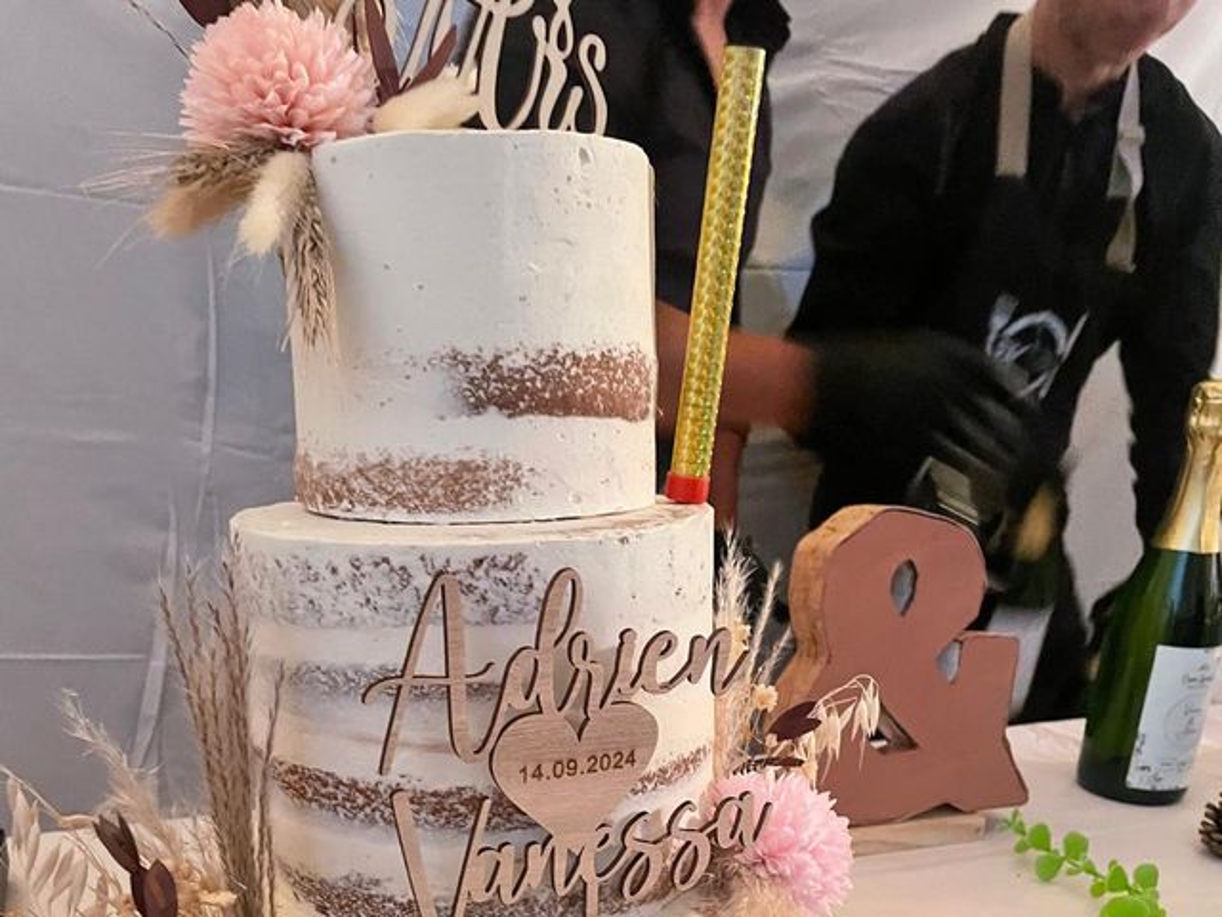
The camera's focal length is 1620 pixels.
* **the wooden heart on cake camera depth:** 0.573 metres
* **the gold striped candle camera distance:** 0.636 metres
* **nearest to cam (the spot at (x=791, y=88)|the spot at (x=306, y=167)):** the spot at (x=306, y=167)
